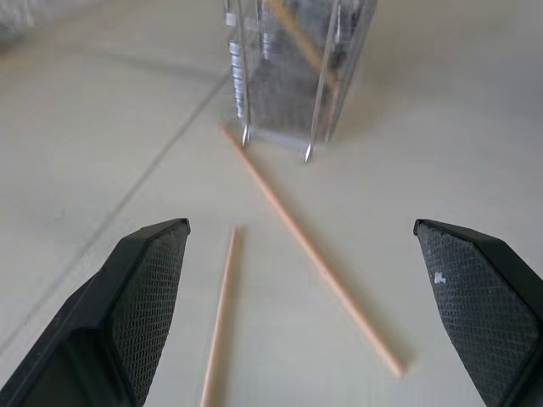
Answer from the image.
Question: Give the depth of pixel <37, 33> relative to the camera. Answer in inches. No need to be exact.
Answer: 14 inches

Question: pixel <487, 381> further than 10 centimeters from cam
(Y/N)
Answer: N

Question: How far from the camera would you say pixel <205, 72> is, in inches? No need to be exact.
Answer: 13 inches

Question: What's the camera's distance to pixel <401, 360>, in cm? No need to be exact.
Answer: 21 centimeters

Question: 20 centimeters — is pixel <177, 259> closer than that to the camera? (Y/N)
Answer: Y

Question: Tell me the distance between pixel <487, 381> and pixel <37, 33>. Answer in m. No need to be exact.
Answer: 0.47 meters

